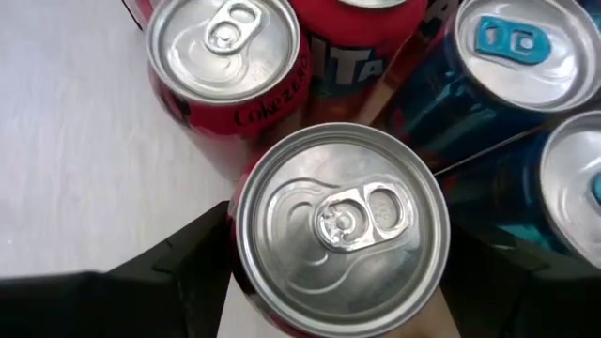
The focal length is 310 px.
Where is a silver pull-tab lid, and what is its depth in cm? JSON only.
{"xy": [366, 214], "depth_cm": 8.4}
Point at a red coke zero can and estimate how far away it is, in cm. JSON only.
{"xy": [228, 47], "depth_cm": 10.6}
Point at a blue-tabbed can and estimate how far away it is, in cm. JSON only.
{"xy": [522, 192], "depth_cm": 9.8}
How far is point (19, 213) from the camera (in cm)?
24.9
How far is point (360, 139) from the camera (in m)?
0.09
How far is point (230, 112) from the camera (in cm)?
10.4
